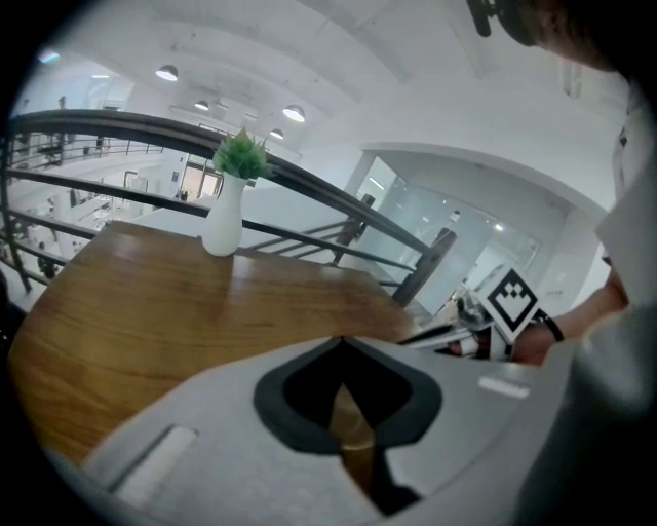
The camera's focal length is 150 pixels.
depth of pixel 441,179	3.1 metres.
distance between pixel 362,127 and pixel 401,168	1.5 metres.
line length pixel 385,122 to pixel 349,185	1.5 metres.
